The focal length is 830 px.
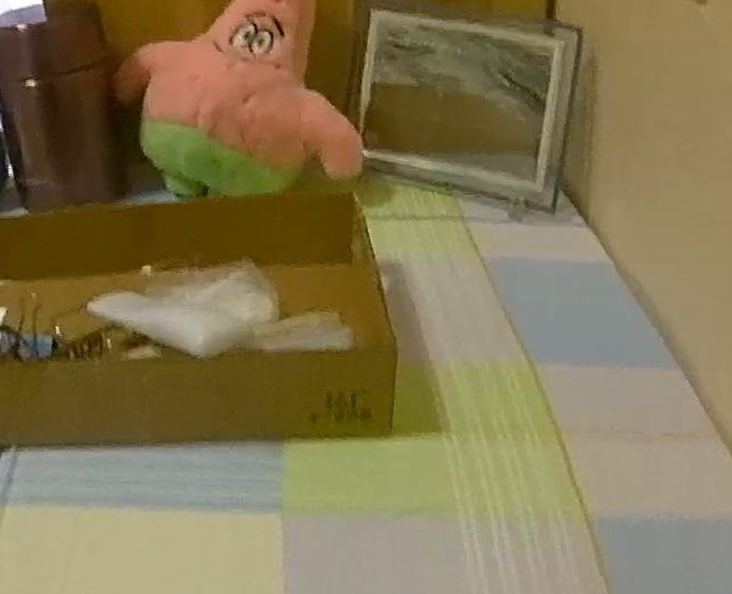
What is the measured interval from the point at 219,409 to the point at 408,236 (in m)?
0.305

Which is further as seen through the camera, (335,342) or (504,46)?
(504,46)

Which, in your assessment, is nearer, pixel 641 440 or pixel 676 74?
pixel 641 440

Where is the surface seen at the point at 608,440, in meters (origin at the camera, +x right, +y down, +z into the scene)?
(0.155, 0.083, 0.514)

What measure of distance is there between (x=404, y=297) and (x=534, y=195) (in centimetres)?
20.0

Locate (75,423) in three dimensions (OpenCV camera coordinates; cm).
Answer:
(-17.0, 7.3, 47.0)

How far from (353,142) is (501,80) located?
5.99 inches

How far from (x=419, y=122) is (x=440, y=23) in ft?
0.324

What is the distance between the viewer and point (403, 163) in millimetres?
810

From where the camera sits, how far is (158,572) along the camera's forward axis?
1.326 ft

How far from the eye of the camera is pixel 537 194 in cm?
76.4

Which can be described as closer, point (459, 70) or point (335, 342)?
point (335, 342)

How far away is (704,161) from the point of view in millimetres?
555

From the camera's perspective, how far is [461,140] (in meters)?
0.790

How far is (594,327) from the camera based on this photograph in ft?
2.045

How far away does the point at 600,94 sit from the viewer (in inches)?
28.80

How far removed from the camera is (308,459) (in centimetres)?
48.4

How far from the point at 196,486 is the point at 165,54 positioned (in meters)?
0.454

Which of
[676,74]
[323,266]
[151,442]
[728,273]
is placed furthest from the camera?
[323,266]

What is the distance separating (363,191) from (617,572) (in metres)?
0.469

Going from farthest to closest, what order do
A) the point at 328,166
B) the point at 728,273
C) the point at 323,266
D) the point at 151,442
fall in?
1. the point at 328,166
2. the point at 323,266
3. the point at 728,273
4. the point at 151,442

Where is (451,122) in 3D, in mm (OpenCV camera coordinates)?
(85, -165, 788)

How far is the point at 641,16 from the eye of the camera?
2.071ft
